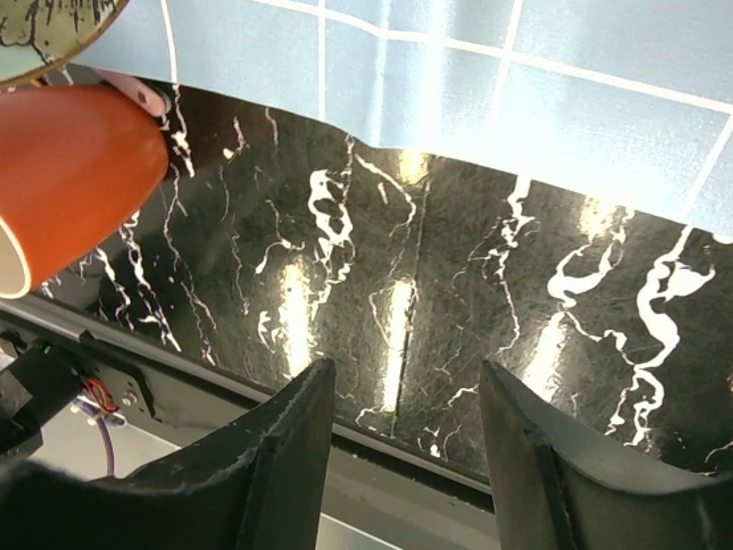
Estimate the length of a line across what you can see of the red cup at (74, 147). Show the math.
Physical size ≈ 9.0 cm
Opposite edges: (74, 86), (74, 260)
Size in the image = 260 - 86 = 174 px
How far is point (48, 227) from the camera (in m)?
0.232
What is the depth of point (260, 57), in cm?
23.2
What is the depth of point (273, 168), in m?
0.271
